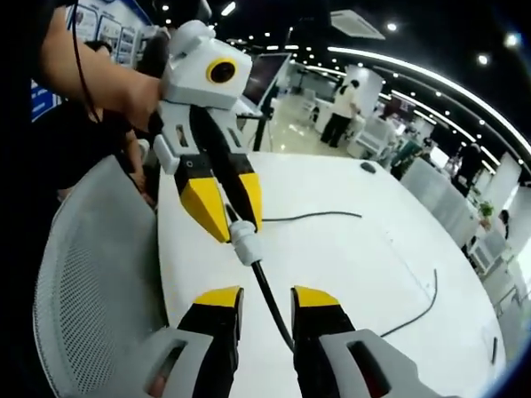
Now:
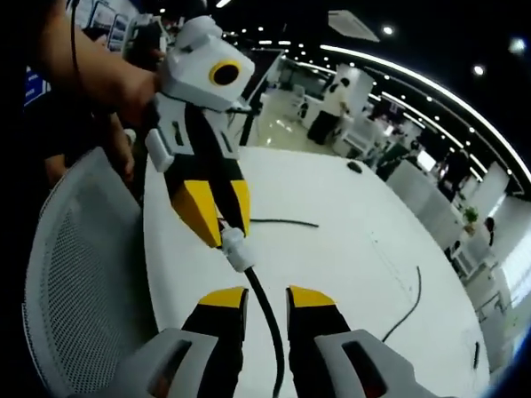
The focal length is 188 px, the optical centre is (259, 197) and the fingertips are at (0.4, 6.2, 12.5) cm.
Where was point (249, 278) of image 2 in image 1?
[256, 273]
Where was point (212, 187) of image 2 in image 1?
[219, 183]
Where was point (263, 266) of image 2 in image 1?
[275, 265]
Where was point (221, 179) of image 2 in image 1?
[229, 174]
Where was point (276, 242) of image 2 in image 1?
[289, 241]
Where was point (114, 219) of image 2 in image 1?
[129, 227]
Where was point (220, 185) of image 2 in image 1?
[228, 181]
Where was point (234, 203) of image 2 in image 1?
[244, 197]
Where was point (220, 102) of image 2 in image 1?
[222, 99]
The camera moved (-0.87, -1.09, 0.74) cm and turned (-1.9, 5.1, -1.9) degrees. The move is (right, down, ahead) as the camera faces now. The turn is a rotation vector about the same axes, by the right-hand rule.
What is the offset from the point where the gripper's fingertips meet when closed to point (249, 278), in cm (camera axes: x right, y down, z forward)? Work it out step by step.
In image 1: (256, 273)
Lens distortion: too large to triangulate
Depth by eye ≈ 11.8 cm
Right of the camera ≈ -0.7 cm
Down from the camera ≈ 5.4 cm
Offset = (right, down, depth) - fingertips = (-0.7, 5.4, 11.8) - (0.4, 6.2, 12.5) = (-1.1, -0.8, -0.7) cm
If I closed now, would that point be between the fingertips? yes
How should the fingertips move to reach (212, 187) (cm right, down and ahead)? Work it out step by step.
In image 1: (219, 183)
Lens distortion: small
With the camera's turn undone = (219, 183) rotated by (1.9, -5.1, 1.9) degrees = (202, 175)
Parallax in y = 175 - 187 = -12 px
Pixels from centre = 175 - 197 = -22 px
Depth = (focal length · move down - pixels from centre · move ahead) / parallax = (188 · (-1.09) - (-22) · 0.74) / (-12) = (-204.92 - (-16.28)) / (-12) = -188.64 / (-12) = 15.7 cm
Right of the camera = (x - centre x) · depth / focal length = (212 - 259) · 15.7 / 188 = -3.9 cm
Down from the camera = (y - centre y) · depth / focal length = (187 - 197) · 15.7 / 188 = -0.8 cm
Offset = (right, down, depth) - fingertips = (-3.9, -0.8, 15.7) - (0.4, 6.2, 12.5) = (-4.3, -7.0, 3.2) cm
If I closed now, would that point be between the fingertips? no
